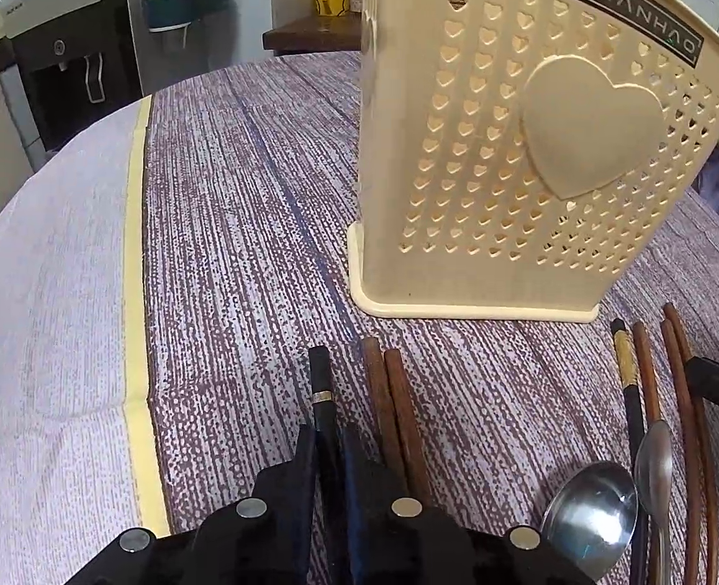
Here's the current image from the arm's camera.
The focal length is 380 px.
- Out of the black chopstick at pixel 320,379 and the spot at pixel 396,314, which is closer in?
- the black chopstick at pixel 320,379
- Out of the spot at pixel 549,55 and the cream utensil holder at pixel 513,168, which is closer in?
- the spot at pixel 549,55
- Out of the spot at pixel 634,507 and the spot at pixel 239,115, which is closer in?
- the spot at pixel 634,507
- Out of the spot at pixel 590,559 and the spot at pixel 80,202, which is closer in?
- the spot at pixel 590,559
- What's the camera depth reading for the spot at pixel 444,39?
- 75 mm
